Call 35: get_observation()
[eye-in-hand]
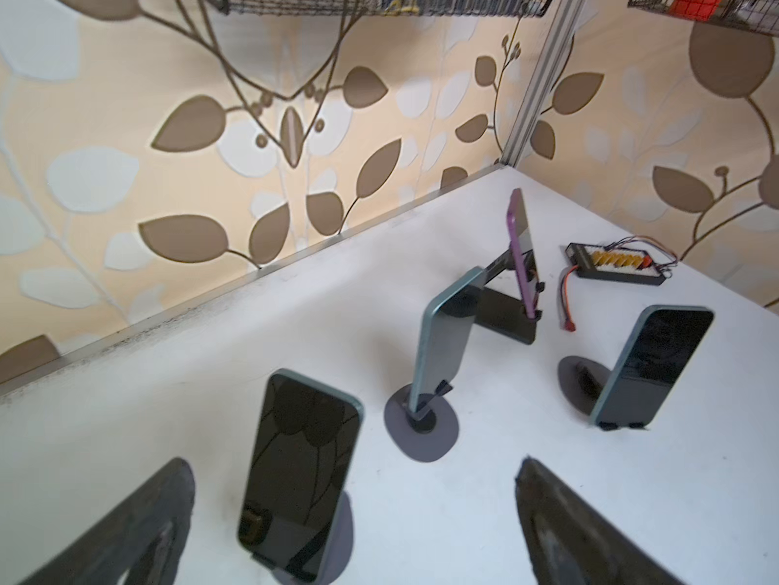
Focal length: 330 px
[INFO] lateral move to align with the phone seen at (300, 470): 3.7 centimetres left
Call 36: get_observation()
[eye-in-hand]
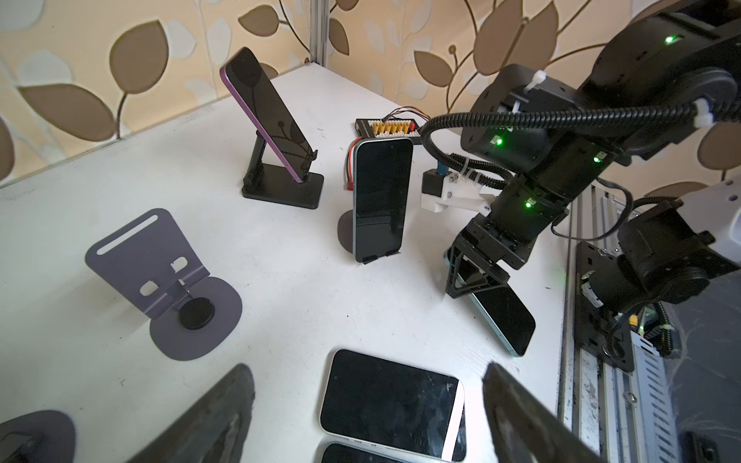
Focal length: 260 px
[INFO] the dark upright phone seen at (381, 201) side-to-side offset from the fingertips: 1.7 centimetres right
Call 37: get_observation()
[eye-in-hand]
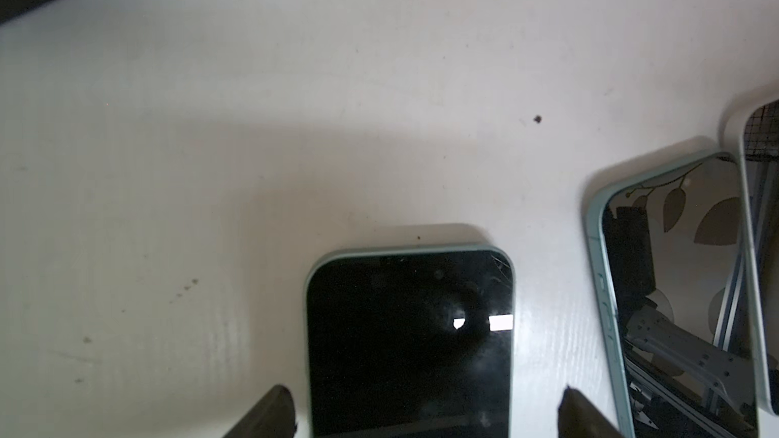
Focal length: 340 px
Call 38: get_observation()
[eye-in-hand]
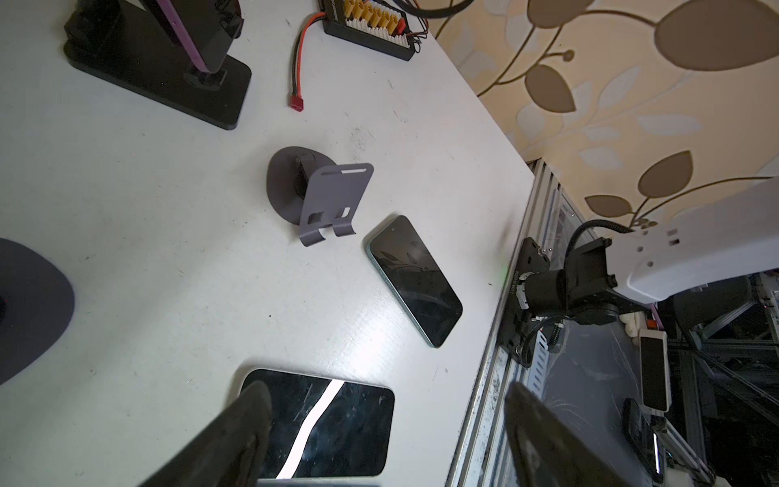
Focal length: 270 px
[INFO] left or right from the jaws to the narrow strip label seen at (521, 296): right
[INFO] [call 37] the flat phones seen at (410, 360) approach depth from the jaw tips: 2.2 centimetres
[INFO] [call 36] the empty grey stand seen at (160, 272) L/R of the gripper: left
